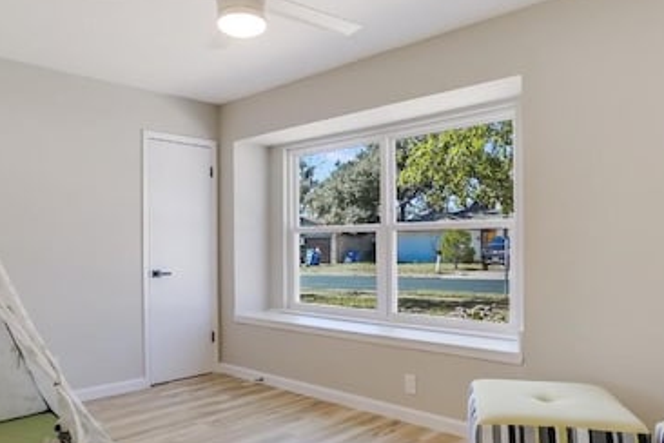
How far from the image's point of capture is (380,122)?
418cm

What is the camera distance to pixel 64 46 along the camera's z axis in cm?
345

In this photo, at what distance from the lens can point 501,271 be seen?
11.9 ft

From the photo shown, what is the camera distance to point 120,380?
415 centimetres

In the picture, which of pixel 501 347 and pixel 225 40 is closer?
pixel 225 40

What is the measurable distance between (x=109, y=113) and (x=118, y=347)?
1844 mm

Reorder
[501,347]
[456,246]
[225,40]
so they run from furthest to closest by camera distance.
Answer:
[456,246], [501,347], [225,40]

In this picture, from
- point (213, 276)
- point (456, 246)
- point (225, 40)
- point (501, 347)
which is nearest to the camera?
point (225, 40)

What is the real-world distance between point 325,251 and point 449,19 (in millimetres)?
2249

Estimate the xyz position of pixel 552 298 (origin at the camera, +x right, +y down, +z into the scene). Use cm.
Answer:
(118, 42, 291)

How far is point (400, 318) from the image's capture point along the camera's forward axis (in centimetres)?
415

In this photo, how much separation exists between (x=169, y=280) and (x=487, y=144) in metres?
2.78

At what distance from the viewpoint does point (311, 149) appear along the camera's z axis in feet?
15.8

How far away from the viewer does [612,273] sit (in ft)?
8.92

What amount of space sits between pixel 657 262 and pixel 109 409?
3530mm

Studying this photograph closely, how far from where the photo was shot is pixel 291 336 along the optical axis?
430 cm

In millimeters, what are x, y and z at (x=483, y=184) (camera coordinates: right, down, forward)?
(1030, -245, 3726)

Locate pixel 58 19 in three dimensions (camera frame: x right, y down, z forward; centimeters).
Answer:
(-154, -114, 304)

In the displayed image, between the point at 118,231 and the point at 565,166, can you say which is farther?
the point at 118,231

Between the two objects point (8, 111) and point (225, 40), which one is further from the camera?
point (8, 111)

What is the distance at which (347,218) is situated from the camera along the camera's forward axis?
15.0 feet

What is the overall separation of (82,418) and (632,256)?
115 inches

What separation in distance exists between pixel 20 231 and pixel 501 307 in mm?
3348
